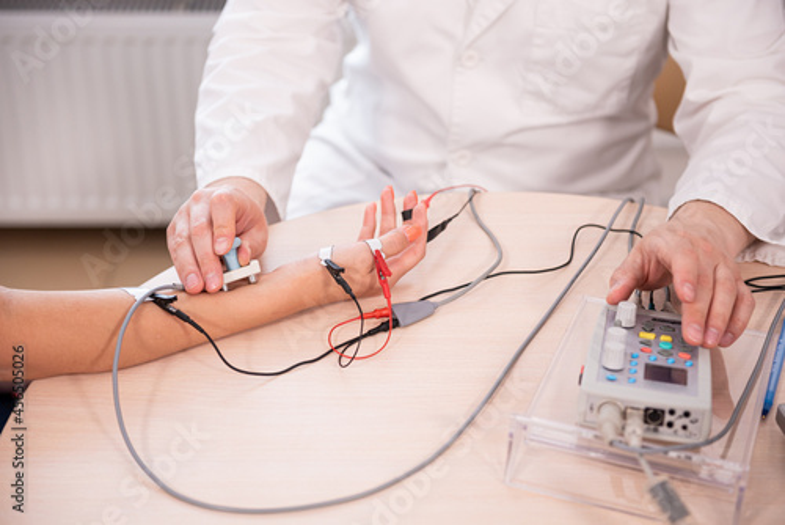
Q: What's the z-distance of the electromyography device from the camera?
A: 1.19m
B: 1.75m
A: A
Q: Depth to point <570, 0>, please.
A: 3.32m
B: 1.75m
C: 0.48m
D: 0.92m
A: B
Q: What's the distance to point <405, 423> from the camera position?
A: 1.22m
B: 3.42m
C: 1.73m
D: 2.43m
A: A
